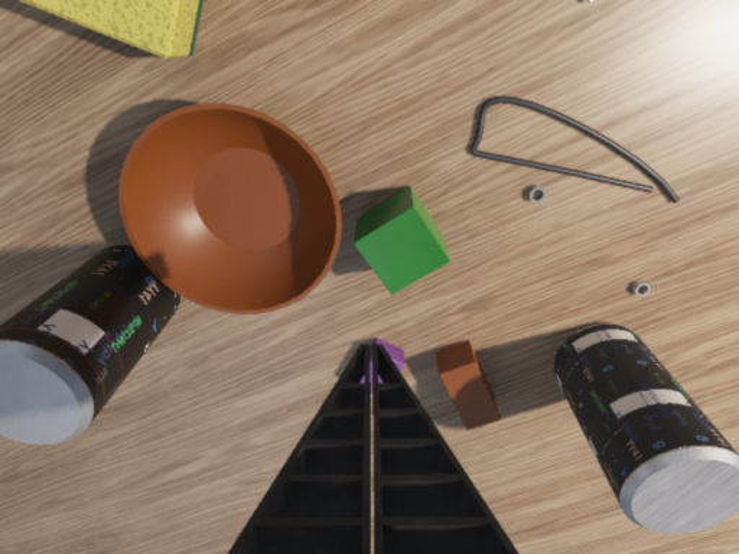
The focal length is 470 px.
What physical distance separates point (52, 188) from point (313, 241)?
176 millimetres

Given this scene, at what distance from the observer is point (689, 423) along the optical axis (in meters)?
0.249

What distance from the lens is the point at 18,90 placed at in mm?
280

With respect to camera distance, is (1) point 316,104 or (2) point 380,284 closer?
(1) point 316,104

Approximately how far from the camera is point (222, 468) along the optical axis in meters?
0.422

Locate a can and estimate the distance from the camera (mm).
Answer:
(78,345), 234 mm

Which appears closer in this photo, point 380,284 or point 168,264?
point 168,264

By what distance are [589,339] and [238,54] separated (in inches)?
11.46

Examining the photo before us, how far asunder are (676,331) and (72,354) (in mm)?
386

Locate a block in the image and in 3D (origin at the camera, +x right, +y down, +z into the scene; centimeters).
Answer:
(466,385), at (7.0, 7.8, 33.6)

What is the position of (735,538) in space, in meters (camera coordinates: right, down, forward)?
(0.347, 0.248, 0.444)

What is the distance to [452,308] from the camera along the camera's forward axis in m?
0.339

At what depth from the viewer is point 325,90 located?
275 millimetres

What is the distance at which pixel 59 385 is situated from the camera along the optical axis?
22.4 cm

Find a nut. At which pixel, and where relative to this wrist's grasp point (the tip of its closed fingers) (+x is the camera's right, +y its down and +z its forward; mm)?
[541,195], offset (108, -81, 125)

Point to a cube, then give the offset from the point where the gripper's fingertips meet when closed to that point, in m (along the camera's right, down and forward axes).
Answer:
(400, 241), offset (0.017, -0.050, 0.101)

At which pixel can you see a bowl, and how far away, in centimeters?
(230, 208), 30.5 centimeters

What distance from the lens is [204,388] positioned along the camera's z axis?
1.248ft

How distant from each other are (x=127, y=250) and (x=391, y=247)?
0.178 meters

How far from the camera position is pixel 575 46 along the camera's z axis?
0.855ft

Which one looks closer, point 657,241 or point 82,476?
point 657,241

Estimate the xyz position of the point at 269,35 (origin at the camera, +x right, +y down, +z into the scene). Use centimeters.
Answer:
(-5.6, -13.5, 26.3)
